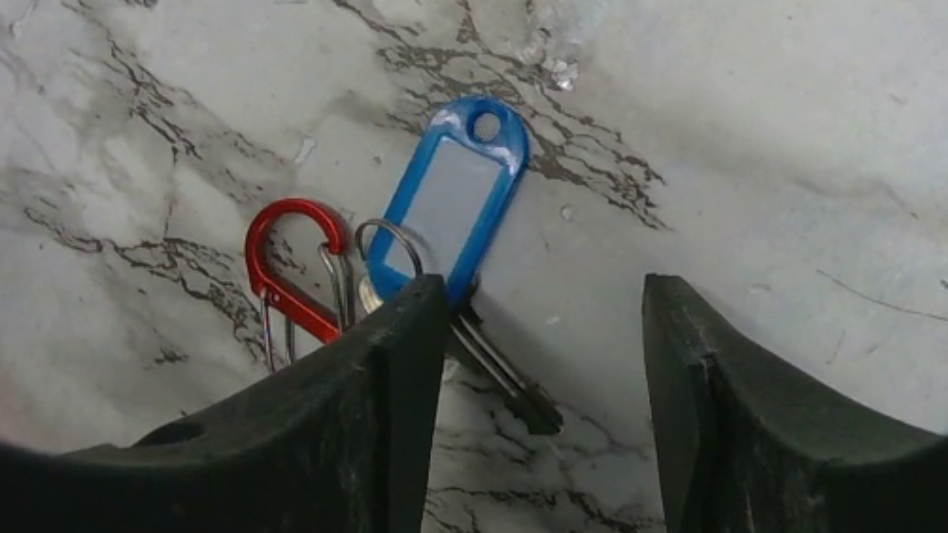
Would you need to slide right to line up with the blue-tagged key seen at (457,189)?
nope

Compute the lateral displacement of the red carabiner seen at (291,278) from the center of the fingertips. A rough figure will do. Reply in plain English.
Roughly 2 inches to the left.

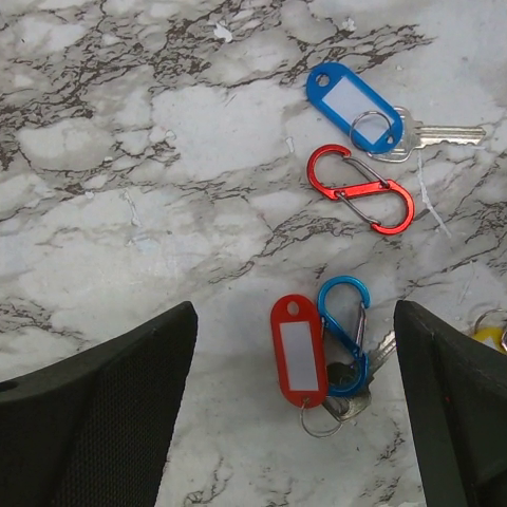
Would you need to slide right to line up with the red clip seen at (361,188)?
yep

